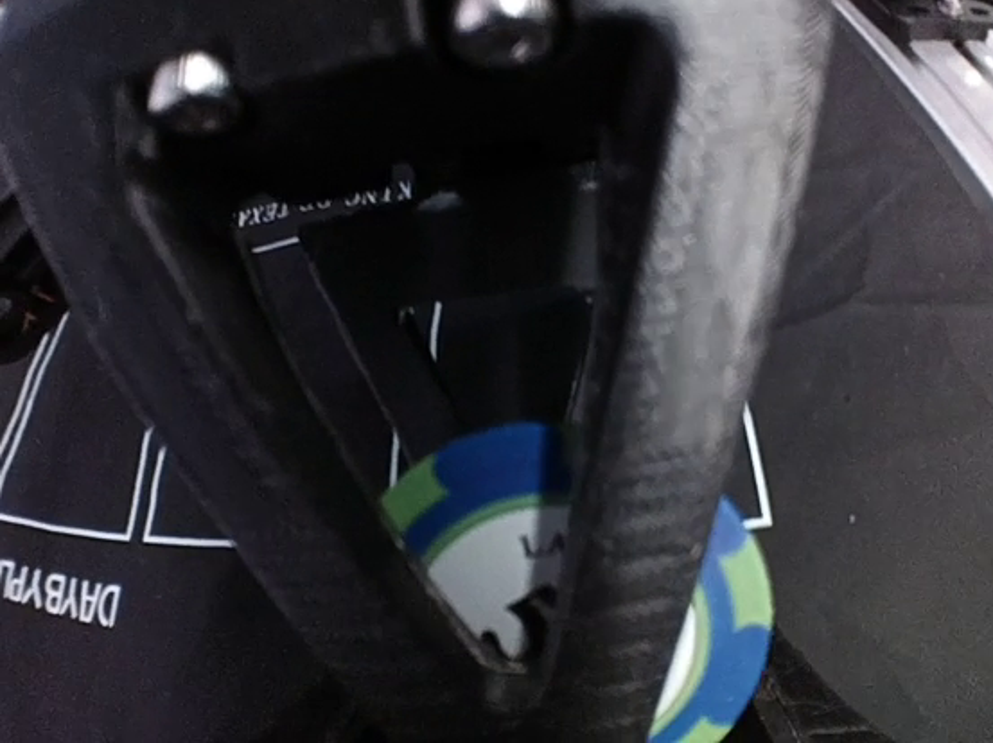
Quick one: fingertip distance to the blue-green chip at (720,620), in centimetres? 5.2 centimetres.
